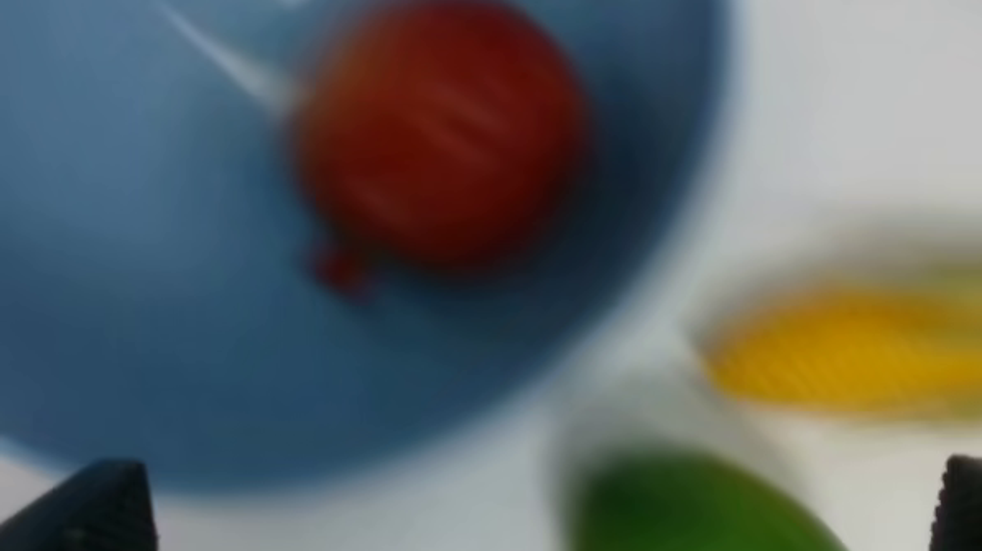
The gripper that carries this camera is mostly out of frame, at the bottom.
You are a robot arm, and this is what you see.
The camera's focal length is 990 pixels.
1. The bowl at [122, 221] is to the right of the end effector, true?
nope
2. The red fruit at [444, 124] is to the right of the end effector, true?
nope
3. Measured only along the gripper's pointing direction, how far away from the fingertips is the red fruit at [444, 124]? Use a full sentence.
Ignoring sideways offset, the red fruit at [444, 124] is ahead of the fingertips along the tool axis by 11.9 centimeters.
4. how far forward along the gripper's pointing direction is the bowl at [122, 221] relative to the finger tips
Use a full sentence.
Ignoring sideways offset, the bowl at [122, 221] is ahead of the fingertips along the tool axis by 14.2 centimeters.
